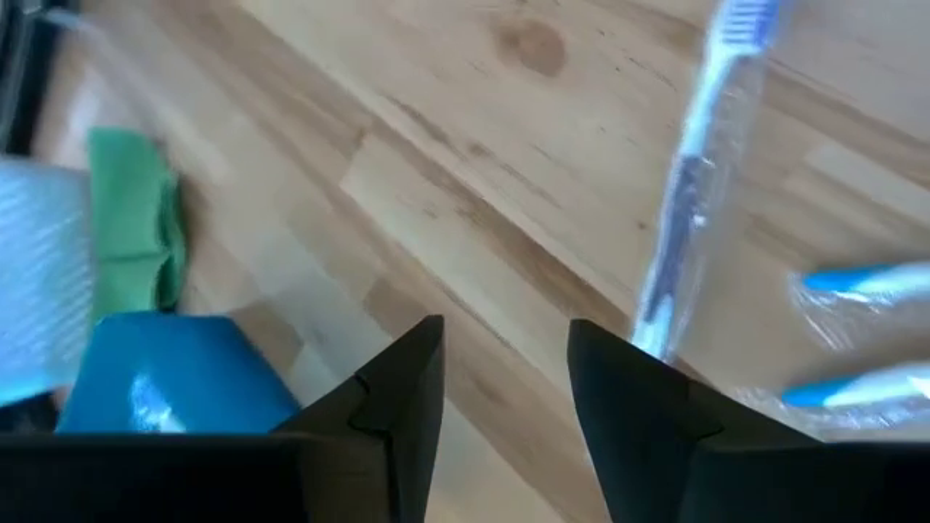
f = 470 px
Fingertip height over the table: 0.089 m
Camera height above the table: 0.188 m
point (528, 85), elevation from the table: 0.000 m
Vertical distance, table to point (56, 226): 0.029 m
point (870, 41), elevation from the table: 0.000 m
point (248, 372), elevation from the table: 0.016 m
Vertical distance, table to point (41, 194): 0.036 m
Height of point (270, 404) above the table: 0.017 m
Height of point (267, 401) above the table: 0.018 m
